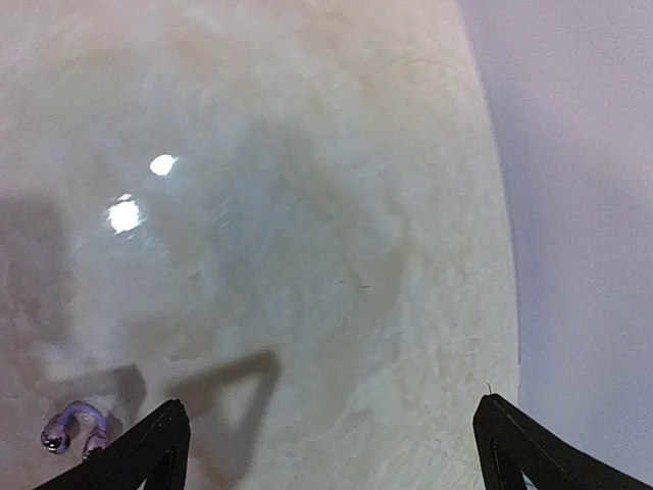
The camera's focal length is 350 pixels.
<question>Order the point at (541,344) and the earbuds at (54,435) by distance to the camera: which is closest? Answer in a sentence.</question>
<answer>Weighing the point at (541,344) against the earbuds at (54,435) for camera distance, the nearer is the earbuds at (54,435).</answer>
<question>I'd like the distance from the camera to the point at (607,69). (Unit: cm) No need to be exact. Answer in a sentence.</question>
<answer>The distance from the camera to the point at (607,69) is 25 centimetres.</answer>
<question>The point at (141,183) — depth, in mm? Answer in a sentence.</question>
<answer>The z-distance from the camera to the point at (141,183) is 123 millimetres.</answer>
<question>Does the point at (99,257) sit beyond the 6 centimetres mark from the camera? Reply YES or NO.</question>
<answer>YES.</answer>
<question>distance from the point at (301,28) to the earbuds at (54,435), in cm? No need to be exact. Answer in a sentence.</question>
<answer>The distance separating the point at (301,28) and the earbuds at (54,435) is roughly 23 centimetres.</answer>
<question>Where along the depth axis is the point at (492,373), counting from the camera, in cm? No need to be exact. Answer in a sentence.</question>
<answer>Looking through the camera, the point at (492,373) is about 36 centimetres away.</answer>
